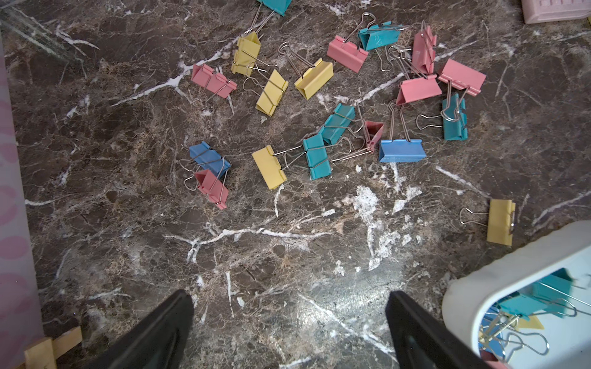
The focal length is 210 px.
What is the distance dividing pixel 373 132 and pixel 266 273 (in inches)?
8.79

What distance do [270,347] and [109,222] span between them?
27.4 cm

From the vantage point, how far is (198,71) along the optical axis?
253 mm

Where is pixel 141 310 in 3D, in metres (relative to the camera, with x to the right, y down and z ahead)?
(-0.199, 0.161, 0.280)

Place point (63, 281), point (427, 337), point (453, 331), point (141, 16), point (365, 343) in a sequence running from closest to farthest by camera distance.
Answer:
point (427, 337) < point (453, 331) < point (365, 343) < point (63, 281) < point (141, 16)

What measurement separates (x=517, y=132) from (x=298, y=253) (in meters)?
0.324

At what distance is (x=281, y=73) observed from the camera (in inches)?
11.64

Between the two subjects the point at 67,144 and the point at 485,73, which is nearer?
the point at 485,73

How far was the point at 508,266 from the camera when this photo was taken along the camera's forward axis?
230 millimetres

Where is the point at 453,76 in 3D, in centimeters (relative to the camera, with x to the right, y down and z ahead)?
(21.0, -12.9, 26.3)

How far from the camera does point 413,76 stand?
0.285 meters

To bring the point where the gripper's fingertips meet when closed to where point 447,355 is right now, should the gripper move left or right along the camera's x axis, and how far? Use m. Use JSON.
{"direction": "right", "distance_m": 0.049}

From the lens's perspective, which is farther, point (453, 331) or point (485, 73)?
point (485, 73)

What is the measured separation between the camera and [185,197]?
289mm

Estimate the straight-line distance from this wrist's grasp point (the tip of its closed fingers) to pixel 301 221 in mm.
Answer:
183

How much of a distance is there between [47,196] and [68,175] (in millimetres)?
42

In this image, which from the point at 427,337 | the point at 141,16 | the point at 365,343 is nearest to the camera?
the point at 427,337

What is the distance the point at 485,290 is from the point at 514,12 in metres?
0.347

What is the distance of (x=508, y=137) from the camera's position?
271 millimetres

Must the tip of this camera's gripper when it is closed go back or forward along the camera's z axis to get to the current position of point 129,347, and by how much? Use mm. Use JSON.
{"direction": "back", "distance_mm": 36}

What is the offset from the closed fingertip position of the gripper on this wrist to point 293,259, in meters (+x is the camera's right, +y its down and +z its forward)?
(0.006, 0.044, 0.179)

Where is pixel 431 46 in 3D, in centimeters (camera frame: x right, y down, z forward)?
(19.0, -17.2, 27.6)

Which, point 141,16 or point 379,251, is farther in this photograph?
point 141,16

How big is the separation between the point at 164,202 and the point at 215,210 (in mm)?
75

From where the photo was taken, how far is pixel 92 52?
0.316 meters

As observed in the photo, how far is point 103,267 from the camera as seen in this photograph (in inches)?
11.34

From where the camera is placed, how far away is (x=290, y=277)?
10.74 inches
